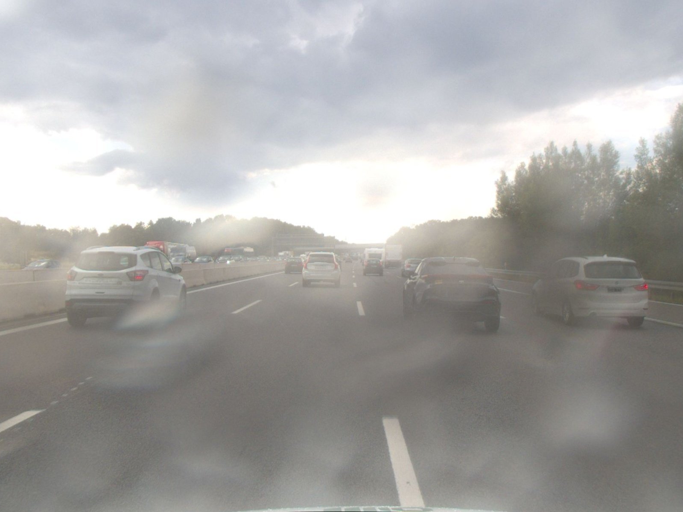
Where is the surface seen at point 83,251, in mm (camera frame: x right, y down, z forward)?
(-4789, -85, 12795)

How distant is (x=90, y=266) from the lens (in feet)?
41.5

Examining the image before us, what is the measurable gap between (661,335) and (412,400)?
9.33 metres

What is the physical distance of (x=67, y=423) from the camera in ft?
21.2

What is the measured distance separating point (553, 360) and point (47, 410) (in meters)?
7.29

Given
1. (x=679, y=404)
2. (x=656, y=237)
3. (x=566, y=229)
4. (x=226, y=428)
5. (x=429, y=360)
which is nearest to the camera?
(x=226, y=428)

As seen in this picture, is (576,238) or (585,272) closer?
(585,272)

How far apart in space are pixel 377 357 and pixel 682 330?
8169 mm

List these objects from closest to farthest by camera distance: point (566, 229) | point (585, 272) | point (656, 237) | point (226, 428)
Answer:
1. point (226, 428)
2. point (585, 272)
3. point (656, 237)
4. point (566, 229)

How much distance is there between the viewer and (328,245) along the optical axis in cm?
3390

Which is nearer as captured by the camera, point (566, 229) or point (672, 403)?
point (672, 403)

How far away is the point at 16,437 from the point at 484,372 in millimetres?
5828

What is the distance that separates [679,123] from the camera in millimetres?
33457

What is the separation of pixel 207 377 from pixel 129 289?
15.9ft

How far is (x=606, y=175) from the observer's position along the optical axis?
50391 millimetres

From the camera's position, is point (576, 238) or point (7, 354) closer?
point (7, 354)

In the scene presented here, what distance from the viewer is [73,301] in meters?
12.5

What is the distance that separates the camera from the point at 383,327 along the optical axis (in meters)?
15.8

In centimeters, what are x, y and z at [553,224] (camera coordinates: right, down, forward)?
(1549, -221, 5049)

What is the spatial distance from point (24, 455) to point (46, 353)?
22.4 feet

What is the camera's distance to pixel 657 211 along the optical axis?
3396cm

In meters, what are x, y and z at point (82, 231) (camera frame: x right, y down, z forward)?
(-4.71, -0.43, 12.54)

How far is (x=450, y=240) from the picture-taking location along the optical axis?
1309cm
